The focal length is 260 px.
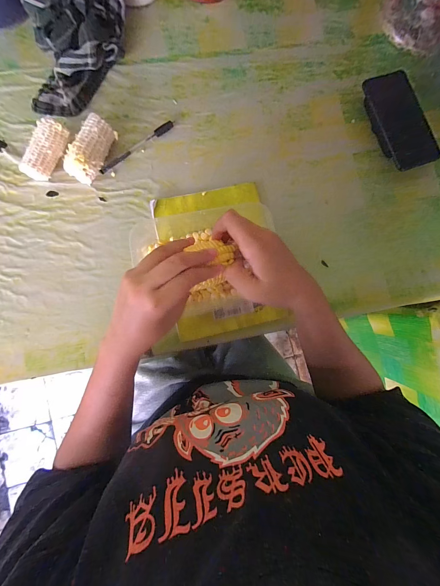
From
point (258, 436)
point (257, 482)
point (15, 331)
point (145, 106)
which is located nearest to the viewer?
point (257, 482)

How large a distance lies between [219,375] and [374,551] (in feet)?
1.04

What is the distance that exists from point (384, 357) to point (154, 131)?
0.61 metres

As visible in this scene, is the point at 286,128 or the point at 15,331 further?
the point at 286,128

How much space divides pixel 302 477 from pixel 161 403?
343mm

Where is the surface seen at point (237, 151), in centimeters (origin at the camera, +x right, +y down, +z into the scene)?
(2.7, -22.3, 41.1)

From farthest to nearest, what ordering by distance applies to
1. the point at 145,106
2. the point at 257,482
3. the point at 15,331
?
1. the point at 145,106
2. the point at 15,331
3. the point at 257,482

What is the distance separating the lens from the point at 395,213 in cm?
42.1

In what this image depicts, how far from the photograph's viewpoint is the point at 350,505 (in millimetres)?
324

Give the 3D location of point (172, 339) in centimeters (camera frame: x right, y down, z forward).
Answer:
(-6.7, 6.6, 36.9)

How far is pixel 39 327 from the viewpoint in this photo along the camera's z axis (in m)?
0.36

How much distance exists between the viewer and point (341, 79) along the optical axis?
43.6 centimetres

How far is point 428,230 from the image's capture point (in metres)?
0.42

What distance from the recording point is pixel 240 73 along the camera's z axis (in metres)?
0.42

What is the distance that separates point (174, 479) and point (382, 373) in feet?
1.73

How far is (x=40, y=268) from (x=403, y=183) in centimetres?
56.6

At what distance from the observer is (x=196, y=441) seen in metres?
0.25

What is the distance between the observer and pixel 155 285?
0.23 metres

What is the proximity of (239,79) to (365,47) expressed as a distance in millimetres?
232

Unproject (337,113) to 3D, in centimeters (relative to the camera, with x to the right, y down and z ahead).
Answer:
(19.2, -29.5, 43.0)

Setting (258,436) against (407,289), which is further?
(407,289)

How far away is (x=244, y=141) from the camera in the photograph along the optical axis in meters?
0.41

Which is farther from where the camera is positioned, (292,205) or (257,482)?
(292,205)
